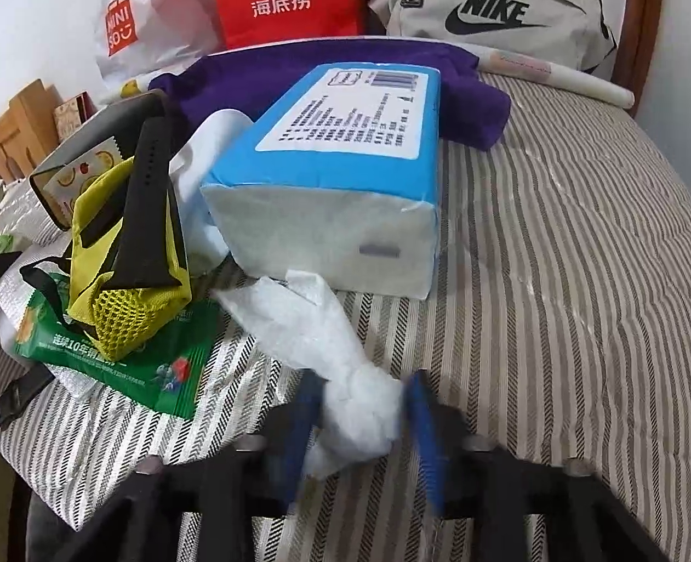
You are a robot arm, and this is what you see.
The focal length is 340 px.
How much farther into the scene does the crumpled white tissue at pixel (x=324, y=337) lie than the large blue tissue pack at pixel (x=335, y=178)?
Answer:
22 mm.
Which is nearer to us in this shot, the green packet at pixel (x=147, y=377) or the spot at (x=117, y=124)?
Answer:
The green packet at pixel (x=147, y=377).
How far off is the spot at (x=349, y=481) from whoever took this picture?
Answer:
104 mm.
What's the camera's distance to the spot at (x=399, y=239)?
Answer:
117 mm.
